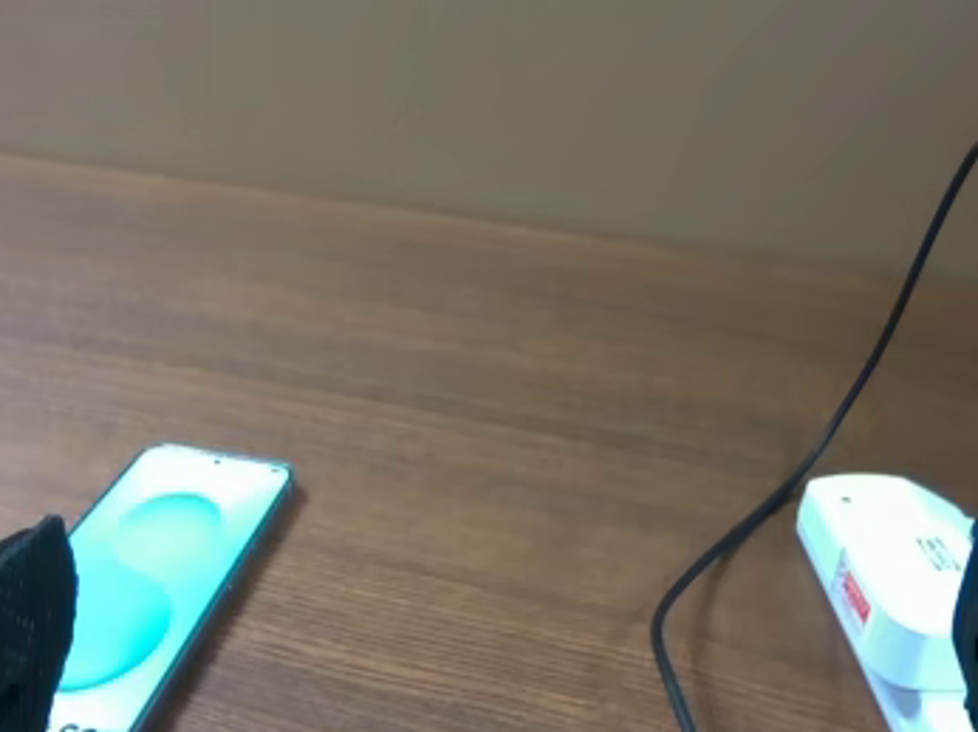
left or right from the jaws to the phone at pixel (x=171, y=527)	left
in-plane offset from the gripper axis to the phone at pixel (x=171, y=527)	left 13 cm, then down 17 cm
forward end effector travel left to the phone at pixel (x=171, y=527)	20 cm
